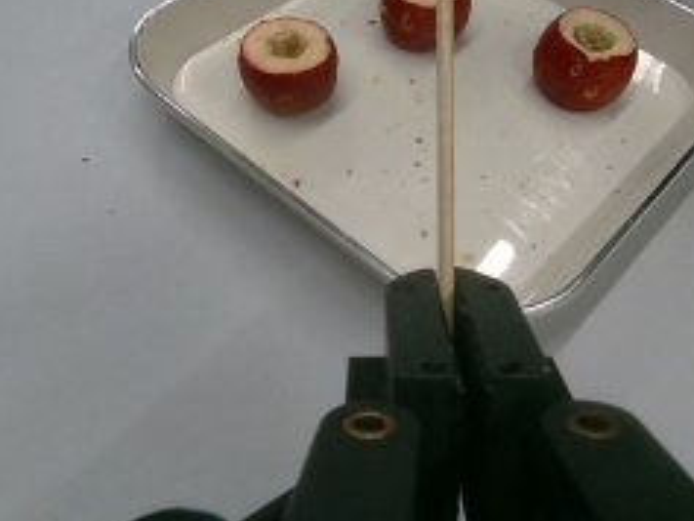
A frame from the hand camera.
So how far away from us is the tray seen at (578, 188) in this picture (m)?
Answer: 0.184m
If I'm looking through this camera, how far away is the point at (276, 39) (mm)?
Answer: 192mm
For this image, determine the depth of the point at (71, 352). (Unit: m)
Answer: 0.154m
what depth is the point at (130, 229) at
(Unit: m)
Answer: 0.175m
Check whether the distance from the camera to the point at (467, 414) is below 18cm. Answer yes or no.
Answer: yes
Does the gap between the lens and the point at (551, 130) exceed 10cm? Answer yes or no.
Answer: yes
